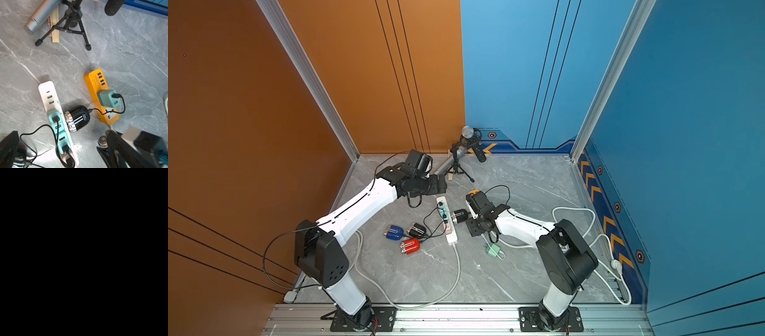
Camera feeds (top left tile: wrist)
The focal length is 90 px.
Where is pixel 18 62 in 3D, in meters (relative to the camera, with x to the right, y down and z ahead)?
(-0.175, -0.055, 0.221)

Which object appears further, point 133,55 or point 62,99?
point 133,55

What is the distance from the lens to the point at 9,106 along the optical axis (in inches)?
8.06

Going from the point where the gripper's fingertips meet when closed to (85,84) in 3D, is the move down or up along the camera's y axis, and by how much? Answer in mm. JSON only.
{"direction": "up", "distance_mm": 48}

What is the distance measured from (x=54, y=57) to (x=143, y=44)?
1.284ft

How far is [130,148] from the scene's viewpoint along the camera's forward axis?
8.4cm

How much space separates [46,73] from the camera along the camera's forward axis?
0.837ft

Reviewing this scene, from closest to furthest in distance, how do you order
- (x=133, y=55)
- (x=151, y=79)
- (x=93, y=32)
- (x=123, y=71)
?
(x=93, y=32) → (x=123, y=71) → (x=133, y=55) → (x=151, y=79)

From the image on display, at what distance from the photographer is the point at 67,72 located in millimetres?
286

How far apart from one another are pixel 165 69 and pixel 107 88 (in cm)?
35.1

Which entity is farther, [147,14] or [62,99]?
[147,14]

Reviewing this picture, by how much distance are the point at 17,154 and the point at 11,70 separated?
190 mm

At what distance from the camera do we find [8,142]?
6.5 cm

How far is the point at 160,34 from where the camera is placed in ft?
1.703

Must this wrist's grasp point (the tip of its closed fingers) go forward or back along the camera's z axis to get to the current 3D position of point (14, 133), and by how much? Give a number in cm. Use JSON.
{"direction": "back", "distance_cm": 1.9}

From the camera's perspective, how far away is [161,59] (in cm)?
50.3

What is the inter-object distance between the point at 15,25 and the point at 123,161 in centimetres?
33.3

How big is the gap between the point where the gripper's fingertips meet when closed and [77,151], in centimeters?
23.6

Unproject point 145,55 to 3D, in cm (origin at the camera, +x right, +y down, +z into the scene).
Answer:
(24.9, -11.1, 45.8)

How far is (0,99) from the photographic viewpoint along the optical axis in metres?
0.196

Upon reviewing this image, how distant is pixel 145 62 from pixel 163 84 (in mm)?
128

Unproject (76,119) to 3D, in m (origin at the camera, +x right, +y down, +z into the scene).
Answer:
(-0.022, 0.088, 0.254)

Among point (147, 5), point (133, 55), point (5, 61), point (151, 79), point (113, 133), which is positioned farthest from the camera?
point (147, 5)

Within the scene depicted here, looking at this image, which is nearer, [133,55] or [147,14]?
[133,55]

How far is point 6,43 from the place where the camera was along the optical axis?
0.210m

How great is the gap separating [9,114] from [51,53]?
0.638 ft

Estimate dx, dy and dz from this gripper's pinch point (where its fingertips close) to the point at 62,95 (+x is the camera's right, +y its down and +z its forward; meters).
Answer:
(-0.046, -0.017, 0.179)
